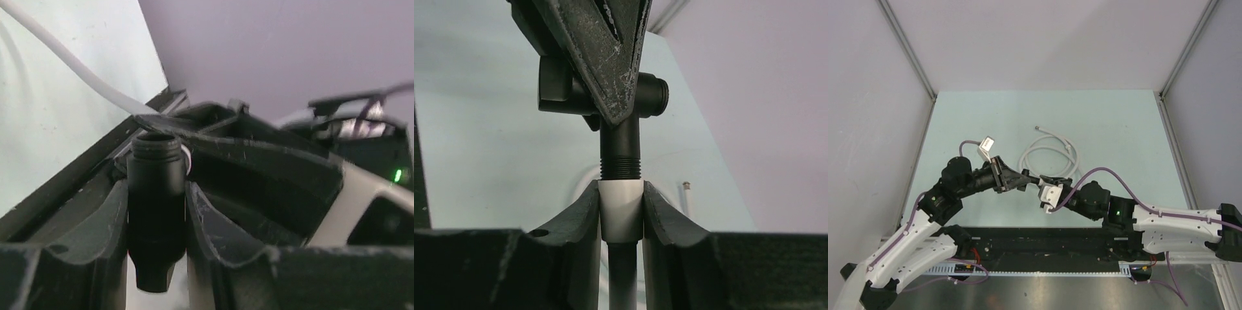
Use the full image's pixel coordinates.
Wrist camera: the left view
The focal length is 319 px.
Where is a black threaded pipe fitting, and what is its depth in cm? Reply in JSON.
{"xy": [155, 192], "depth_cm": 12.4}
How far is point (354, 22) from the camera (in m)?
0.64
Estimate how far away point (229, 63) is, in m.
0.77
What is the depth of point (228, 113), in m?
0.24
